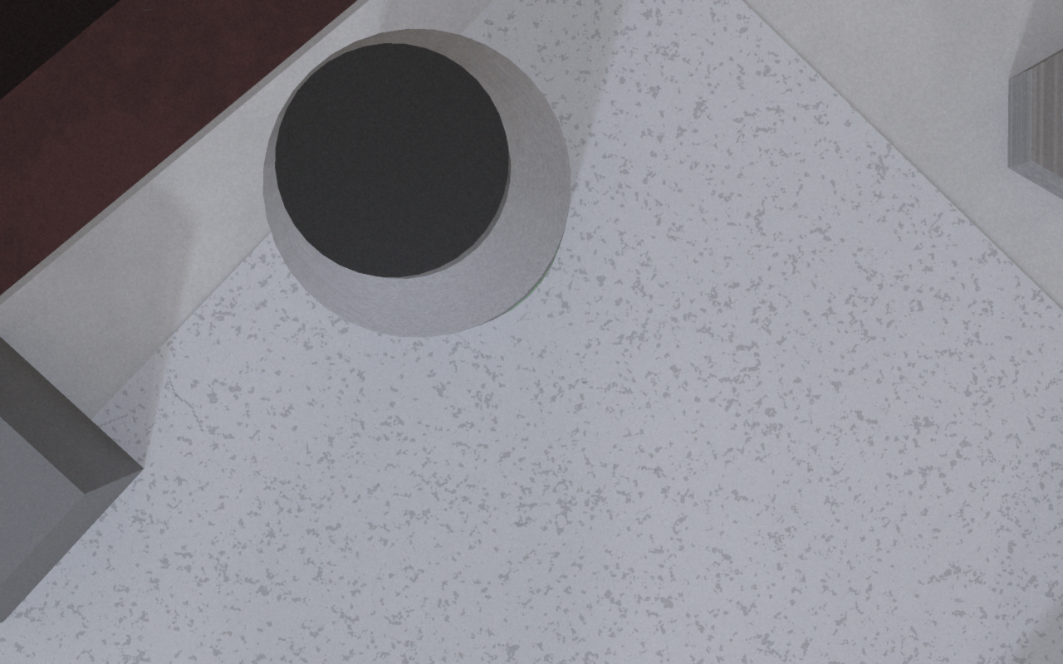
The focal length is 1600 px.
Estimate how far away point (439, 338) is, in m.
0.338
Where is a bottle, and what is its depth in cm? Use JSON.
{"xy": [417, 183], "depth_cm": 20.4}
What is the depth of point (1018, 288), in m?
0.337
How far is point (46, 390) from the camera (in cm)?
33.2
